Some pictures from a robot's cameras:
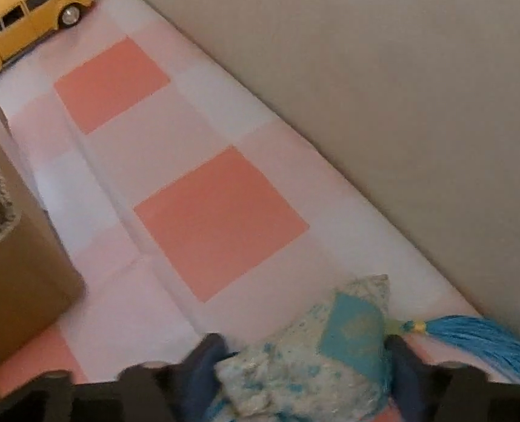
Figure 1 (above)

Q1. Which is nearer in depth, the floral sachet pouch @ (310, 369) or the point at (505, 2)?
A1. point at (505, 2)

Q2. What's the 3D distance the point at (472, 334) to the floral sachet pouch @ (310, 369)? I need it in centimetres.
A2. 7.0

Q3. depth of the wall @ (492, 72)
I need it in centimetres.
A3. 10.9

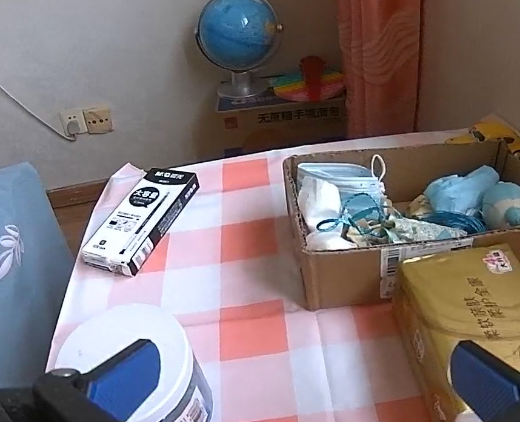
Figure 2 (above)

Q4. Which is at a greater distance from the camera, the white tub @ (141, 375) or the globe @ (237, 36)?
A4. globe

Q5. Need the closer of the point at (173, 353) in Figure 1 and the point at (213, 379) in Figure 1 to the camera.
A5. point at (213, 379) in Figure 1

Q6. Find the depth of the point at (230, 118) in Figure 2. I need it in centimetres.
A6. 113.4

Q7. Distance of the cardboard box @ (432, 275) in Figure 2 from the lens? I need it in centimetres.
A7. 29.9

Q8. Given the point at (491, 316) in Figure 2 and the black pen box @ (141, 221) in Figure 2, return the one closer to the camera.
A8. point at (491, 316) in Figure 2

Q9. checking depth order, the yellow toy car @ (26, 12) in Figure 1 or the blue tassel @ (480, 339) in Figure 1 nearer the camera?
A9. blue tassel

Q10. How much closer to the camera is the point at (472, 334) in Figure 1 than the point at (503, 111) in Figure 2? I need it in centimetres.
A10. 44.3

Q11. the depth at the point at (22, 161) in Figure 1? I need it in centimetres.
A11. 20.5

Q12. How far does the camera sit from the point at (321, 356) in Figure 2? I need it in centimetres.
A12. 33.1

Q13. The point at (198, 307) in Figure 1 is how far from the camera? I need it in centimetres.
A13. 17.2

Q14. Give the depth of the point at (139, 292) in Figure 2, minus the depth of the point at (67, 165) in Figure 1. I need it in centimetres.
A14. 20.3

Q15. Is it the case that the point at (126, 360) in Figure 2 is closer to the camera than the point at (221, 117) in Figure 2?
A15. Yes.

